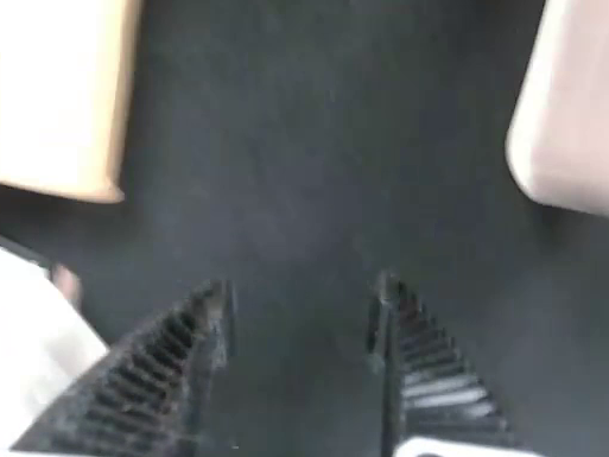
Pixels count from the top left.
**Does the spot at pixel (x=306, y=221) lie farther from the camera than the spot at pixel (x=153, y=121)?
a. No
b. Yes**
b.

**Estimate the true distance between the spot at pixel (x=232, y=42) and the spot at pixel (x=498, y=232).
a. 147mm
b. 414mm
c. 88mm
d. 247mm**
a.

**How much distance separates the camera from the spot at pixel (x=519, y=0)?
a. 228mm
b. 472mm
c. 678mm
d. 328mm**
a.

**Looking at this photo, what's the depth of the spot at pixel (x=232, y=42)?
a. 134mm
b. 195mm
c. 92mm**
b.

**Please give distance of the spot at pixel (x=519, y=0) from the spot at pixel (x=513, y=150).
a. 63mm
b. 104mm**
a.

**how far the spot at pixel (x=154, y=233) from the spot at pixel (x=306, y=221)
a. 61mm
b. 30mm
c. 43mm**
a.

**Can you tell how far the spot at pixel (x=513, y=150) is from the camera?
a. 245mm
b. 164mm**
a.

**What's the z-distance of the spot at pixel (x=498, y=232) from the camera?
a. 478mm
b. 901mm
c. 254mm**
c.

